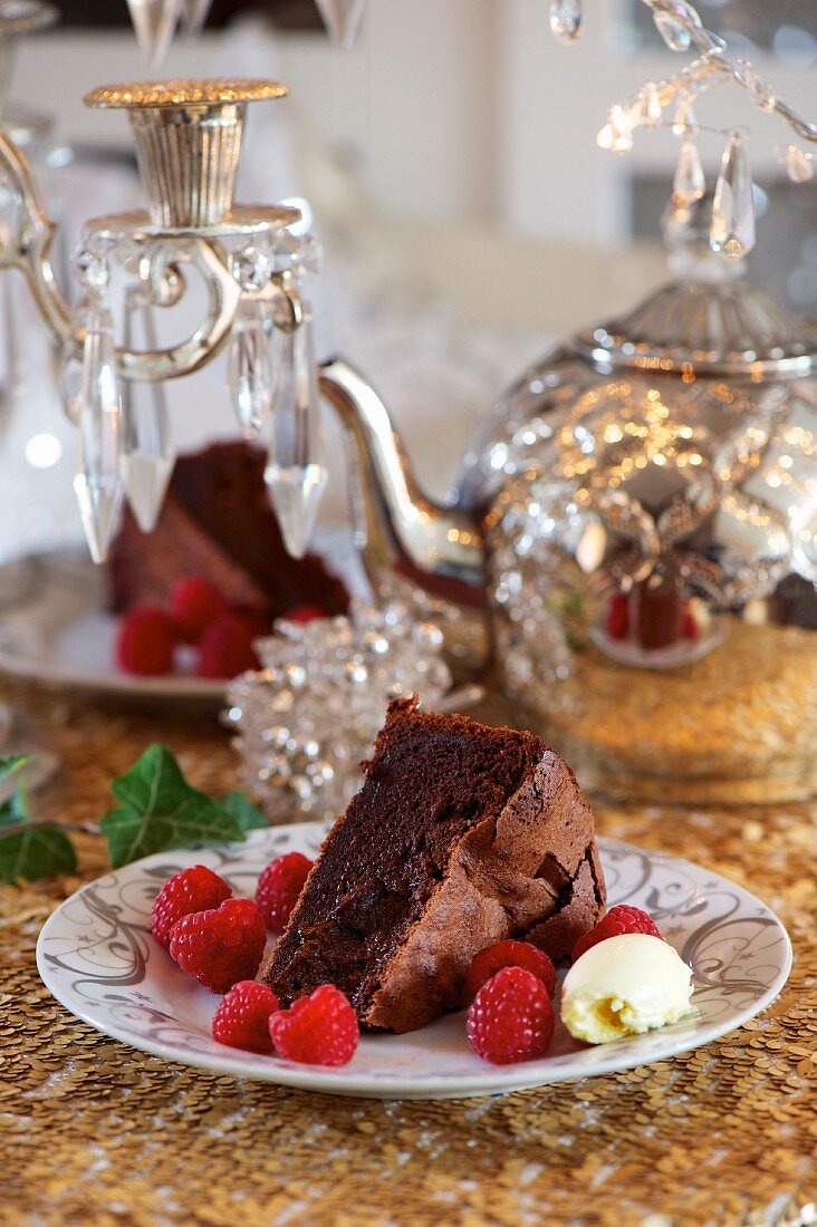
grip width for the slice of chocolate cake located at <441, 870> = 3 in
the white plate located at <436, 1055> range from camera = 26 in
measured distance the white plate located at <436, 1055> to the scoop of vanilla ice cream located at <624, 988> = 2 in
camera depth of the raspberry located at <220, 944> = 27 in
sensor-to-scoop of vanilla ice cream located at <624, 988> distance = 26 in
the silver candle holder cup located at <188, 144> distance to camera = 27 in
